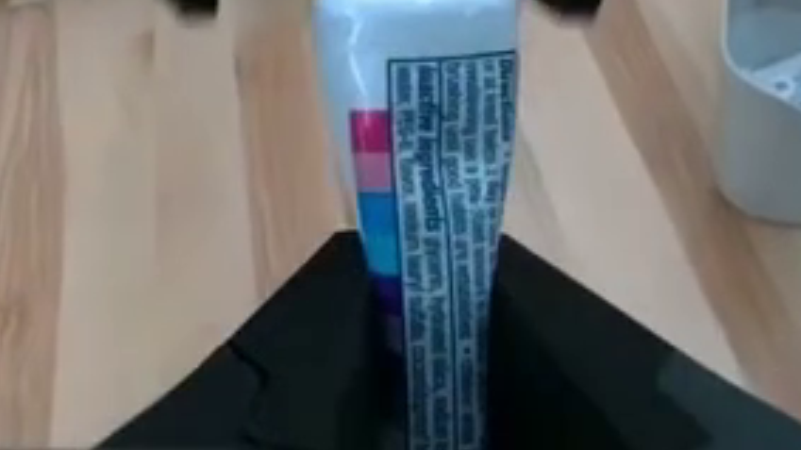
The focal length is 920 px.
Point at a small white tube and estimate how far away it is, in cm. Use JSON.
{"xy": [420, 4], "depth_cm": 8.6}
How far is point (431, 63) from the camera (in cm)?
8.7
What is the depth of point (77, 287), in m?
0.411
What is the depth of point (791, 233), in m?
0.369
